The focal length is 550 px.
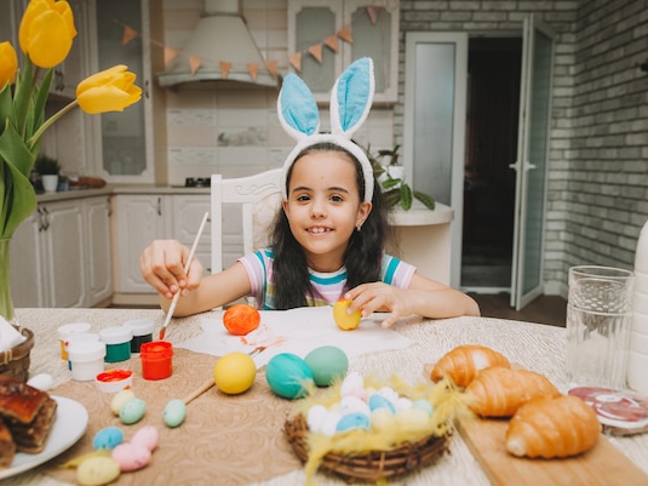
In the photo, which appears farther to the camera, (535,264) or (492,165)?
(492,165)

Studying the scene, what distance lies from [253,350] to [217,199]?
2.63 ft

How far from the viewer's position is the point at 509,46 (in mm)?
6786

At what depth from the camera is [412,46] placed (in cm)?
450

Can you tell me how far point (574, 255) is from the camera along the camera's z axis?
14.8ft

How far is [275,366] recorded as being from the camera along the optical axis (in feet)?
2.31

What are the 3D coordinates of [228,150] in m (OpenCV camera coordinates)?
(-0.80, -0.77, 4.59)

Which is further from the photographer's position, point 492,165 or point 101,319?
point 492,165

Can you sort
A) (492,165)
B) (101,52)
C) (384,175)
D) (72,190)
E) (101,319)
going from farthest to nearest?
(492,165)
(101,52)
(72,190)
(384,175)
(101,319)

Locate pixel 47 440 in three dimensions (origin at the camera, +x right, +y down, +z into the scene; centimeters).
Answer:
(-28, 20, 55)

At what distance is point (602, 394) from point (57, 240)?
10.9 ft

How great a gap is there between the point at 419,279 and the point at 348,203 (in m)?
0.26

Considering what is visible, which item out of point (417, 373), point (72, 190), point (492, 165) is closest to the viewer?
point (417, 373)

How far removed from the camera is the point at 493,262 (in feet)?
20.6

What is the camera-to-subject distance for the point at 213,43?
4.03 m

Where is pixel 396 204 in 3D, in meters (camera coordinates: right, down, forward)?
(0.32, -0.17, 2.46)

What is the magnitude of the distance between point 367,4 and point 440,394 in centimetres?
402

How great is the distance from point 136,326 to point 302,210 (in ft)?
1.66

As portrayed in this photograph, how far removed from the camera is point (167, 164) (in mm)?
4633

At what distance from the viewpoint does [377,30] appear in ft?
13.6

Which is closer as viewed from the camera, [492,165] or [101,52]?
[101,52]

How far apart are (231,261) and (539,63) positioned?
275 cm

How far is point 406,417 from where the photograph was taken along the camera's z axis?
522mm
